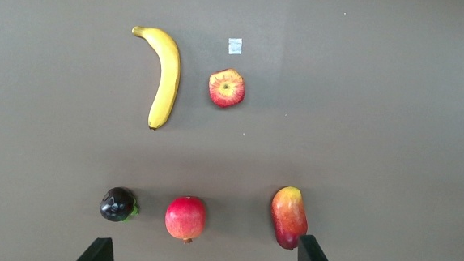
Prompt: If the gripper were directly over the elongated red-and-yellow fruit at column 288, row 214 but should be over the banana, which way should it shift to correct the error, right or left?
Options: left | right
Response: left

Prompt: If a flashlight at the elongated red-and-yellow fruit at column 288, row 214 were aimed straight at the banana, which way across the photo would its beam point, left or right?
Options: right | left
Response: left

